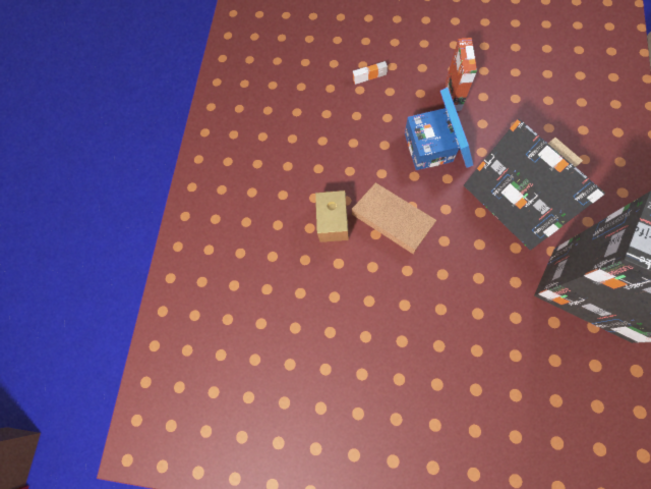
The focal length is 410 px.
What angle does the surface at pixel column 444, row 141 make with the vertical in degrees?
90

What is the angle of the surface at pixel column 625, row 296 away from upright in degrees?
0

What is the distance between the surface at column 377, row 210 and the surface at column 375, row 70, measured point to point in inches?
11.4

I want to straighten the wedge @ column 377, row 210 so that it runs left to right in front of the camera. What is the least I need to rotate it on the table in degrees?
36

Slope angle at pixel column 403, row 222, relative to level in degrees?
19

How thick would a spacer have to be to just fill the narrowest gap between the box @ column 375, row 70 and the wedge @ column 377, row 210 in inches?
8.6

